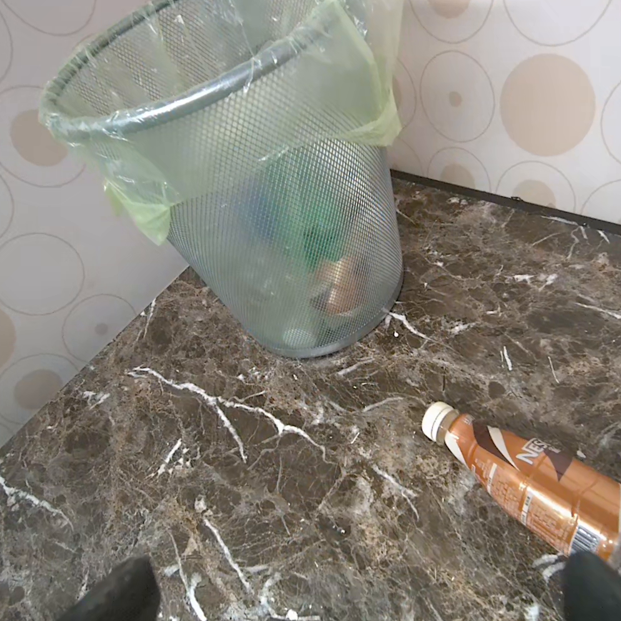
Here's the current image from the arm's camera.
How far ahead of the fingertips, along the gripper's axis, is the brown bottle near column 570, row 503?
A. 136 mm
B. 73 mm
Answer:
A
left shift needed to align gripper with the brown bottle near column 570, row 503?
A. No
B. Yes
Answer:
A
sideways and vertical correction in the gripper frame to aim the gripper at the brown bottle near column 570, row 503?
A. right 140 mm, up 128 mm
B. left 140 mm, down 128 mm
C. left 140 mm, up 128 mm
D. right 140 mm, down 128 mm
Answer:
D
